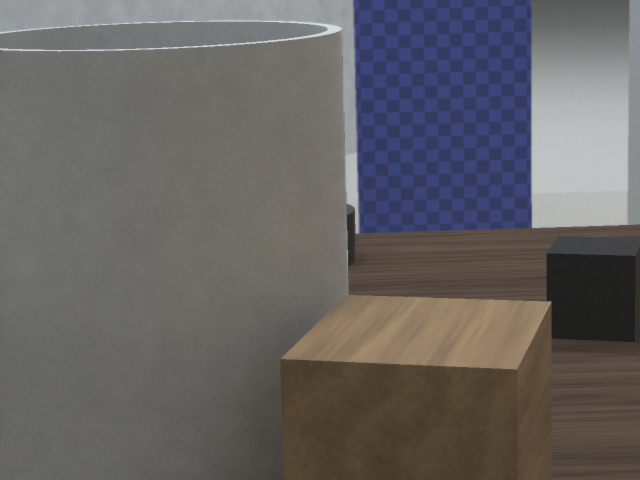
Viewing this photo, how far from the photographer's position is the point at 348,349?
29.6 cm

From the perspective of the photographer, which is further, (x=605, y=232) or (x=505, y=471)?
(x=605, y=232)

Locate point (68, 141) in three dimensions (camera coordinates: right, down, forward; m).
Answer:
(-0.050, -0.019, 0.319)

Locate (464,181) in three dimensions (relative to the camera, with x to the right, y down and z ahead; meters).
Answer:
(0.291, -0.118, 3.248)

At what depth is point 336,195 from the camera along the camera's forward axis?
0.35m

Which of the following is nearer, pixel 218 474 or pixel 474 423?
pixel 474 423

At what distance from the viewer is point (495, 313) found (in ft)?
1.05

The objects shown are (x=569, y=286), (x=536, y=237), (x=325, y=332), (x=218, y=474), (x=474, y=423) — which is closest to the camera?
(x=474, y=423)

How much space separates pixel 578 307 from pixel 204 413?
0.592 feet

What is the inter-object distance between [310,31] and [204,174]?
2.58 inches

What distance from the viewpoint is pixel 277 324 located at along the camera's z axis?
0.34m

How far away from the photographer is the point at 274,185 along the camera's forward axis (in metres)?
0.33

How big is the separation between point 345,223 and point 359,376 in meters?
0.07

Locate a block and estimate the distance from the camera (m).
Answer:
(594,288), 0.477 m

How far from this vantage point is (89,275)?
0.32 metres

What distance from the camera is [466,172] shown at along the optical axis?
3.24 metres

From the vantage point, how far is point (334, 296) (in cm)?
35.0

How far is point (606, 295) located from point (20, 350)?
0.20m
